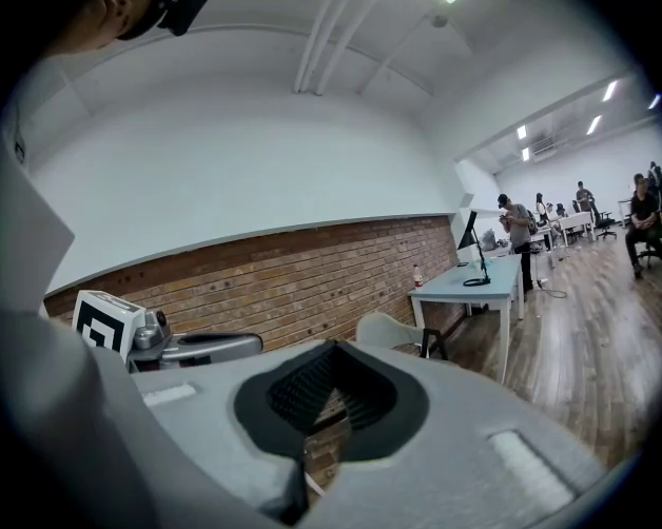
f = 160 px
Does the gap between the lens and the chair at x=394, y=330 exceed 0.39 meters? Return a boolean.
True

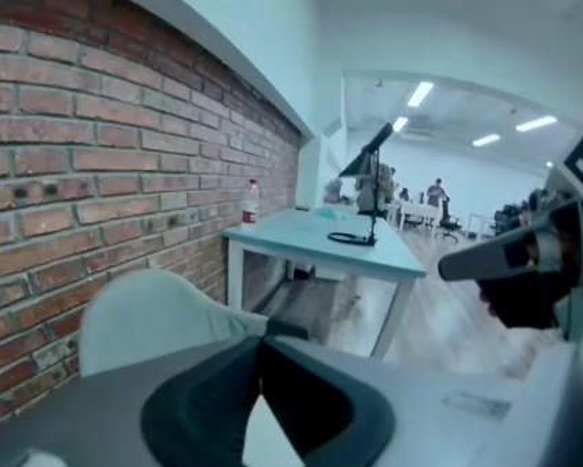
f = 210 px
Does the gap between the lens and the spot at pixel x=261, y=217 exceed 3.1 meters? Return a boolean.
False

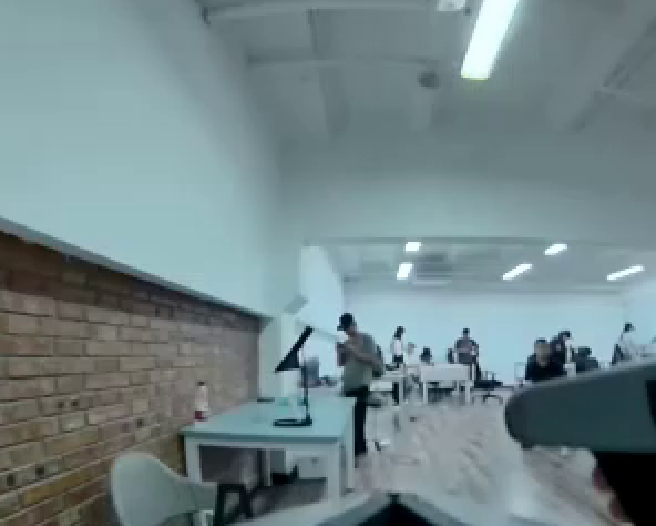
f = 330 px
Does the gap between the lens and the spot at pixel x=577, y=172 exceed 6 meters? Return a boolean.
False

